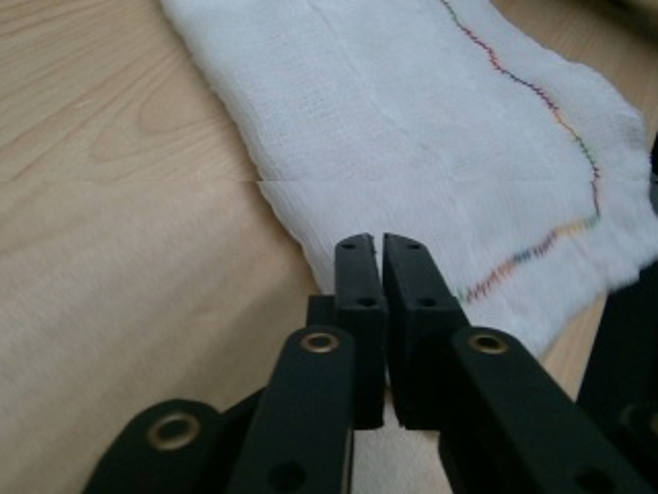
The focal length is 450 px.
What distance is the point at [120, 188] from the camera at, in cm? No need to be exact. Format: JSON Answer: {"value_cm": 13}
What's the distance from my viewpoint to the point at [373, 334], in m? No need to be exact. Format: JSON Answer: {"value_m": 0.08}
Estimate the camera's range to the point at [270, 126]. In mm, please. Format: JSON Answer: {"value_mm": 150}
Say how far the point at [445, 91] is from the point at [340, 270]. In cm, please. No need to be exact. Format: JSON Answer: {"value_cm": 14}
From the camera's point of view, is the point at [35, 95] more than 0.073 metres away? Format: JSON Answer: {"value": true}
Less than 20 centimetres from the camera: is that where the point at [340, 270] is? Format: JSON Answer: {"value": true}
